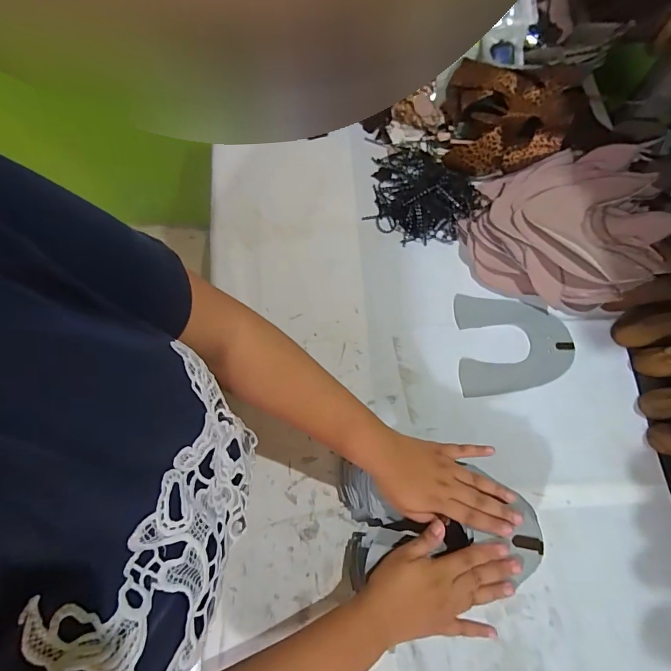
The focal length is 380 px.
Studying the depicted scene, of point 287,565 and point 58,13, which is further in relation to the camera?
point 58,13

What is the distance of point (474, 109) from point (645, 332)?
1.338 feet

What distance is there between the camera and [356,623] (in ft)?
1.100

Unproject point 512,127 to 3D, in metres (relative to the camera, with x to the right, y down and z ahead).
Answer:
(0.265, -0.311, 0.594)

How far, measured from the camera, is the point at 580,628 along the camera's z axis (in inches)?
17.05

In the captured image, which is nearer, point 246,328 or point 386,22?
point 246,328

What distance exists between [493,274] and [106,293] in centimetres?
51.5

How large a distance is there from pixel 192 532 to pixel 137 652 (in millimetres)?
59

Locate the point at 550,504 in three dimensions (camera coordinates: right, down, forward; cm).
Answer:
(26.6, 21.0, 47.6)

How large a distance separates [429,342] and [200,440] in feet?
1.247

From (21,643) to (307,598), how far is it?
35.1 centimetres

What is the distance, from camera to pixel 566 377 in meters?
0.534

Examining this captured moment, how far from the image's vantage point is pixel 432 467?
1.310ft

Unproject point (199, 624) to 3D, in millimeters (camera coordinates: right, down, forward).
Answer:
(-81, 172, 221)

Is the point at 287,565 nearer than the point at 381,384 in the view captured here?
Yes

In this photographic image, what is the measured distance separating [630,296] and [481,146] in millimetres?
305

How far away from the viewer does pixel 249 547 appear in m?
0.440

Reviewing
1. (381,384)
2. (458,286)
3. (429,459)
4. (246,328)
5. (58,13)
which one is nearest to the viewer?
(246,328)

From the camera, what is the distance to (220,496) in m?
0.268

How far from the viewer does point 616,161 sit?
0.587 meters

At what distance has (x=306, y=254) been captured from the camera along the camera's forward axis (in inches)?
23.16

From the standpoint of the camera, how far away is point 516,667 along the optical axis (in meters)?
0.413

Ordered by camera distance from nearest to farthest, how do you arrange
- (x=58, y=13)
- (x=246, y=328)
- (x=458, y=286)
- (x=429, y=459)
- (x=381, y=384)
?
(x=246, y=328) < (x=429, y=459) < (x=381, y=384) < (x=458, y=286) < (x=58, y=13)
